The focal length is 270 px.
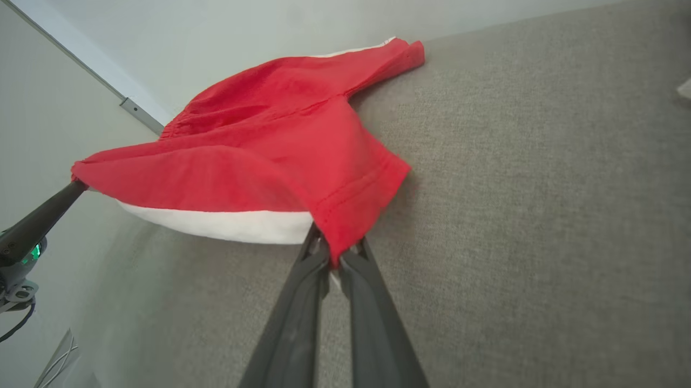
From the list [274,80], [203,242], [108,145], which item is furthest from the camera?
[108,145]

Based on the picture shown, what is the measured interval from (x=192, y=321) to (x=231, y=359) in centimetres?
5.0

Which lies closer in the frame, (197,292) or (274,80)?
(197,292)

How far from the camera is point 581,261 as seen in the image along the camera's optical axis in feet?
0.363

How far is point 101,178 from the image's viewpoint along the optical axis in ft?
0.668

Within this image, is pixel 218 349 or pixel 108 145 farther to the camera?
pixel 108 145

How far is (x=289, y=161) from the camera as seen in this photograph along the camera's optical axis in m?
0.174

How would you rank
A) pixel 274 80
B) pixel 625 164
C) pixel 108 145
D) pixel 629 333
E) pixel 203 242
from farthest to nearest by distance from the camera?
pixel 108 145 > pixel 274 80 > pixel 203 242 > pixel 625 164 > pixel 629 333

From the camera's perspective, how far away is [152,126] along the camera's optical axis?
39.63 inches

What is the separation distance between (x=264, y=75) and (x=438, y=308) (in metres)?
0.303

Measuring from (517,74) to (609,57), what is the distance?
5.2cm

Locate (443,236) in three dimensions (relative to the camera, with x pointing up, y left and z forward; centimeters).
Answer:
(-2.4, -5.2, 14.0)

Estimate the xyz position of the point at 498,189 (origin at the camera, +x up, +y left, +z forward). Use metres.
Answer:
(0.001, -0.081, 0.140)

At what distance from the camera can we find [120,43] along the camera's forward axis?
0.711 m

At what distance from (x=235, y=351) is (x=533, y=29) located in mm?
313

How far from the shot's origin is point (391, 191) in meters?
0.154

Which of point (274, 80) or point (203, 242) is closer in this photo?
point (203, 242)

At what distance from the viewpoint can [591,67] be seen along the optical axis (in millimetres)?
158

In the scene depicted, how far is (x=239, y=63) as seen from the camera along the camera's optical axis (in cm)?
60.5

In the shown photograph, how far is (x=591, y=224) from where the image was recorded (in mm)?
115

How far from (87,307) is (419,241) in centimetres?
35.7

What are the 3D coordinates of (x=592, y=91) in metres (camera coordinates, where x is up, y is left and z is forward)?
(0.058, -0.142, 0.148)

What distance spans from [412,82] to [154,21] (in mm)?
685
